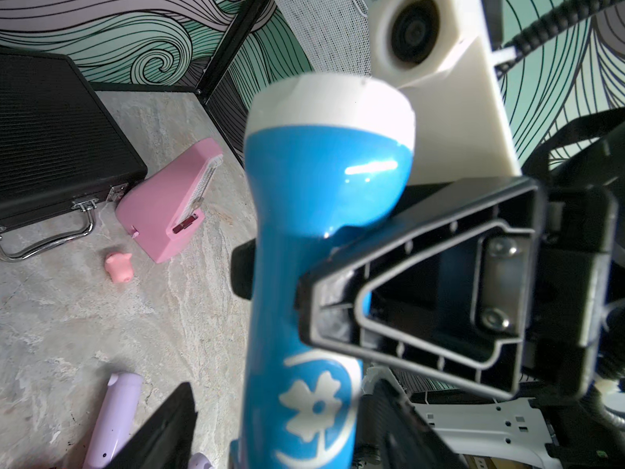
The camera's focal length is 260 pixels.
The depth at the spot at (x=45, y=235) is 310 mm.
In this image, the depth of the spot at (x=183, y=410) is roughly 74 mm.
The estimated depth of the spot at (x=121, y=396) from the camera is 285 mm.
As the crow flies, the spot at (x=471, y=214) to the spot at (x=490, y=263) is 19 mm.
The depth of the spot at (x=490, y=263) is 91 mm.
Along the camera's viewing axis, the spot at (x=471, y=214) is 84 mm out.
From the look of it, the spot at (x=586, y=387) is 90 mm from the camera.
The 3D distance between the spot at (x=571, y=304) and the spot at (x=45, y=235) comes to 487 mm.
